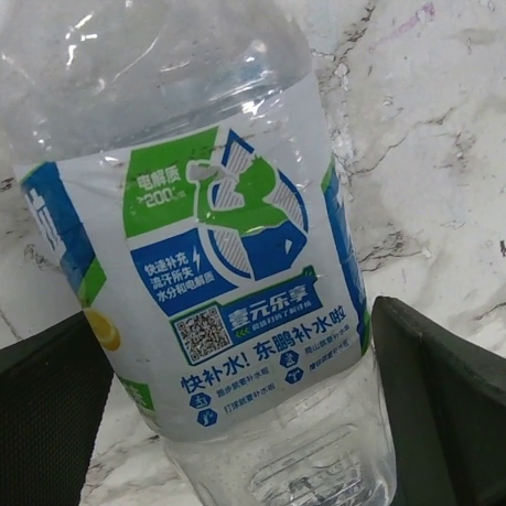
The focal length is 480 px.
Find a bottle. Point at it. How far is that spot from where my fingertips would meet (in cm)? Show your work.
Where the fingertips would meet: at (246, 307), depth ≈ 14.9 cm
Bottle: at (179, 180), depth ≈ 9.1 cm
Forward = object depth - fingertip depth = 9.1 - 14.9 = -5.8 cm
Right of the fingertips ≈ -1.0 cm
Down from the fingertips ≈ -3.1 cm
Distance = √(forward² + right² + down²) = √((-5.8)² + (-1.0)² + (-3.1)²) = 6.7 cm
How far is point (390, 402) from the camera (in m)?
0.132
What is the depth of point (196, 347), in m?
0.101
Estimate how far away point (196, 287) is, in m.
0.097
